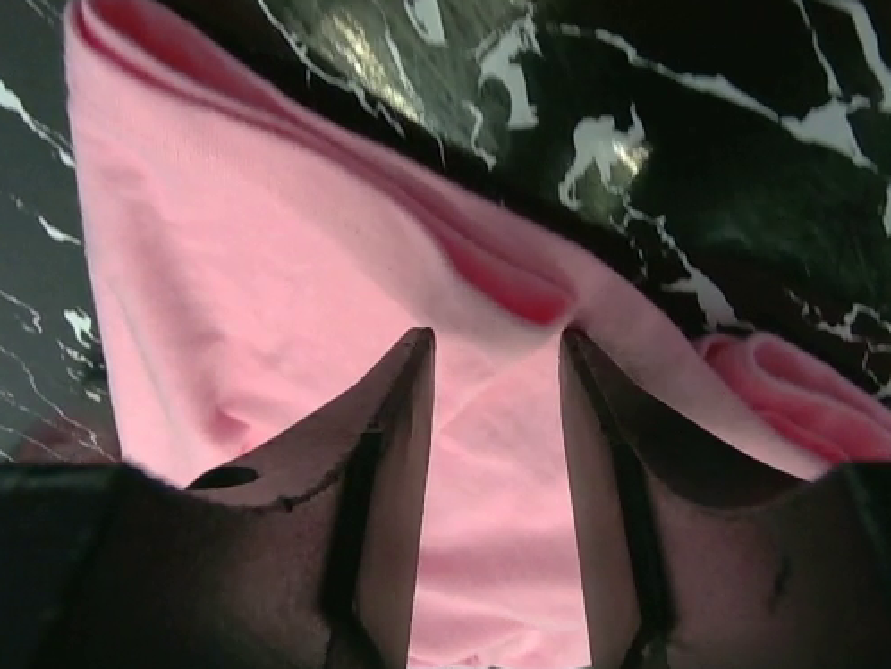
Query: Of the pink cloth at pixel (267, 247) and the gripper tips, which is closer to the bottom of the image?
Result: The gripper tips.
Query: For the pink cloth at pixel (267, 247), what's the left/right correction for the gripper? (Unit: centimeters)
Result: 4.9 cm to the left.
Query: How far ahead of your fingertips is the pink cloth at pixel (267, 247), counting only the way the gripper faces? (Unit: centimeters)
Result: 1.8 cm.
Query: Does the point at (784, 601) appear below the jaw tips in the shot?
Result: Yes.
